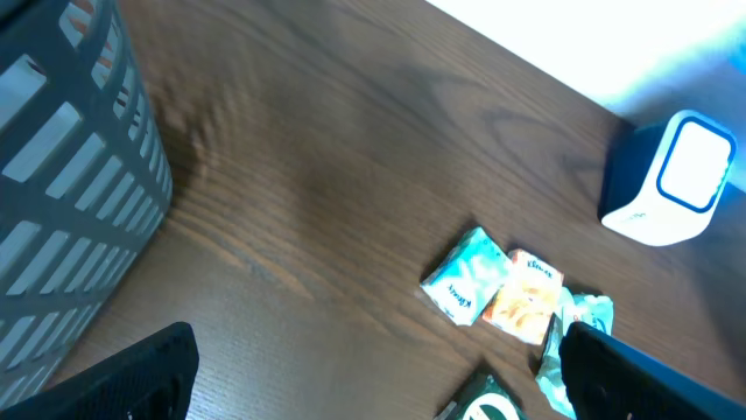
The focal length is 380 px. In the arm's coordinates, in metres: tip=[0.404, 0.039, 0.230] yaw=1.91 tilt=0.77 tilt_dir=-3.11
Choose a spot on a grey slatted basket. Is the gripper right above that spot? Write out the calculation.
Grey slatted basket: pixel (86, 182)
Going straight down, the gripper lands at: (292, 322)
Error right in the image ≈ -0.105 m
Error up in the image ≈ 0.061 m
Image right, in the arm's axes = (cos(yaw), sin(yaw)) = (cos(1.91), sin(1.91)) = (-0.333, 0.943)
Image up, in the arm's axes = (-sin(yaw), cos(yaw)) = (-0.943, -0.333)
Move = error right × image right + error up × image up = -0.105 × (-0.333, 0.943) + 0.061 × (-0.943, -0.333) = (-0.023, -0.119) m
New position = tip + move = (0.404, 0.039) + (-0.023, -0.119) = (0.381, -0.080) m
Length of the move = √((-0.023)² + (-0.119)²) = 0.121 m
Lined up (within 0.02 m)? 0.121 ≥ 0.02, so no
